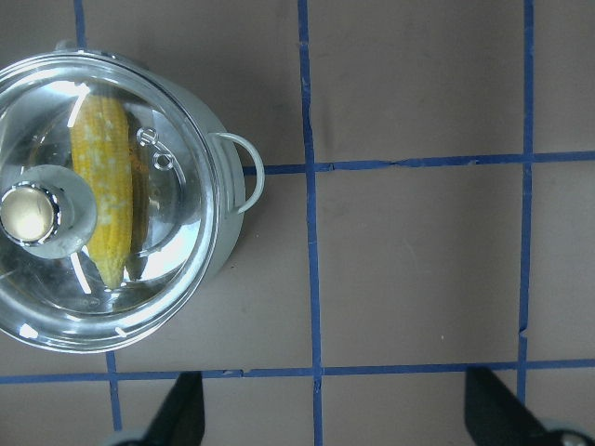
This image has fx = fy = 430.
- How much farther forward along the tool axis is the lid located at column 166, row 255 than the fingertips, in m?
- 0.281 meters.
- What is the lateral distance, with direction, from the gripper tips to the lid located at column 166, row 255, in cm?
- Left 14.8 centimeters.
